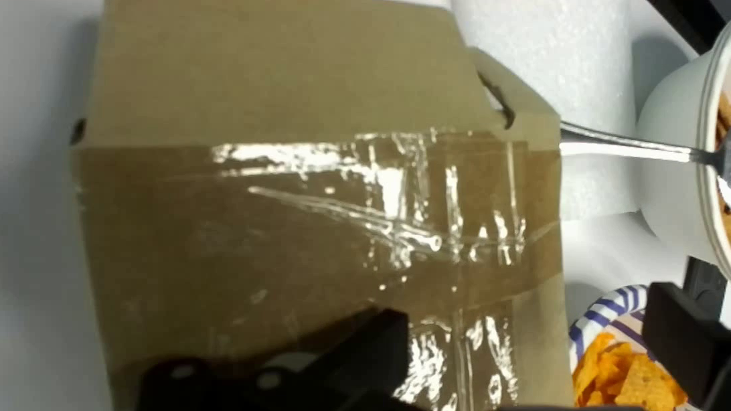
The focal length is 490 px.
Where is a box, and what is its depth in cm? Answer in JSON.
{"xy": [288, 221], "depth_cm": 11.7}
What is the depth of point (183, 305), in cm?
10.7
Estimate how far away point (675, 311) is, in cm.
14.0
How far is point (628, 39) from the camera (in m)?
0.261
